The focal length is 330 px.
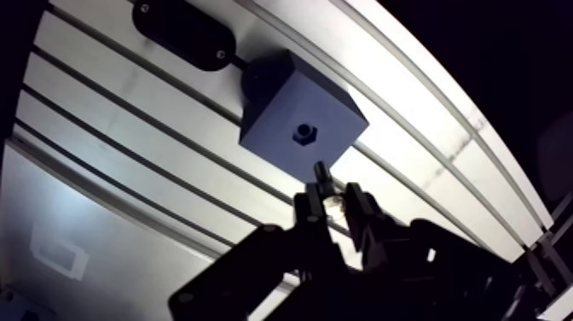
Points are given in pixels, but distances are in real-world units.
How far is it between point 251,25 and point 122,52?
0.129 metres

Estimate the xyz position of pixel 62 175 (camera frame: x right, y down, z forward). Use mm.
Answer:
(-265, 14, 348)

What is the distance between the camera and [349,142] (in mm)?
257

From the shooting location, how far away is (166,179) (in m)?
0.355

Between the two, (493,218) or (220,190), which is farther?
(493,218)

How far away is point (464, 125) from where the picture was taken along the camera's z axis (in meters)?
0.333

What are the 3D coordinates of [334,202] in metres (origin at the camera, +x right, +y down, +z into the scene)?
(0.032, 0.021, 0.171)

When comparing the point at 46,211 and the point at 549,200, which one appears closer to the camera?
the point at 46,211

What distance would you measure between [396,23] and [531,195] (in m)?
0.355

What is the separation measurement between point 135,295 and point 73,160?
0.244 metres

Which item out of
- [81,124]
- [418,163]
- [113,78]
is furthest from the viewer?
[418,163]

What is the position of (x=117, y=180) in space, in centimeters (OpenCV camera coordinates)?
(-18.7, 2.0, 35.9)

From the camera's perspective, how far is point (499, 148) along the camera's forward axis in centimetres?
34.5

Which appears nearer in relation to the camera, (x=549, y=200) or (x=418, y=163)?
(x=418, y=163)

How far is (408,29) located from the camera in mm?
275

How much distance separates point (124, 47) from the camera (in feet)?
0.920

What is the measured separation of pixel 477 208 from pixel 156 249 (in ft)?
1.456

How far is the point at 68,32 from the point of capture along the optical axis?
260mm

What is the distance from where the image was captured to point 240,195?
0.368m

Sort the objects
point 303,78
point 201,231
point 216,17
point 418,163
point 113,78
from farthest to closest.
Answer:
point 201,231, point 418,163, point 113,78, point 216,17, point 303,78

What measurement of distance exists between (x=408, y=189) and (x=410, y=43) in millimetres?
175

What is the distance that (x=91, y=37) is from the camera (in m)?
0.266

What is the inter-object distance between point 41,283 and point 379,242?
1.956ft
